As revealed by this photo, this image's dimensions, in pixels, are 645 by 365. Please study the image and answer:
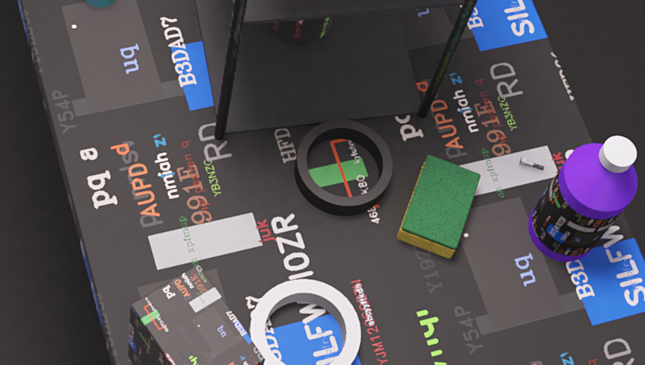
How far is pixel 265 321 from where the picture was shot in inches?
49.64

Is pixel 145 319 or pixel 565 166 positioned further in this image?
pixel 565 166

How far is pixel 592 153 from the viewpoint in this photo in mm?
1232

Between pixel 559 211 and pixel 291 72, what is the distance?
1.020 ft

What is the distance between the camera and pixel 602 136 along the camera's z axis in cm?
217.5

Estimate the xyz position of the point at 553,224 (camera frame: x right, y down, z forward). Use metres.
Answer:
(0.220, 0.040, 1.295)

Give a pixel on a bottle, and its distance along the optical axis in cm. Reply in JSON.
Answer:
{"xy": [584, 199], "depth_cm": 123.4}

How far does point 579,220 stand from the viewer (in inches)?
49.63

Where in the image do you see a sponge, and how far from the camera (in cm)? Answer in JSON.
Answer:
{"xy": [439, 206], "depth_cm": 131.8}

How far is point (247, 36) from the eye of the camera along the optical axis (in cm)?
139.8

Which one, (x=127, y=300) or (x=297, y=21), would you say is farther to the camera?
(x=297, y=21)

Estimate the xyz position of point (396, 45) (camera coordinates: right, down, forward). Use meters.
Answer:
(0.077, -0.143, 1.420)

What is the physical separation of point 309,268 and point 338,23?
0.28 meters

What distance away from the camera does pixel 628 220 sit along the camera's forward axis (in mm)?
2115

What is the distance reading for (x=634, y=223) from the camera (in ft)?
6.93

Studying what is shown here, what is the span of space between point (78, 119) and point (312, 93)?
236mm

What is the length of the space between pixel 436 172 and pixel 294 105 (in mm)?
160

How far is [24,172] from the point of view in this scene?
2005 millimetres

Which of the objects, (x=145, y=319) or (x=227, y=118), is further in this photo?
(x=227, y=118)
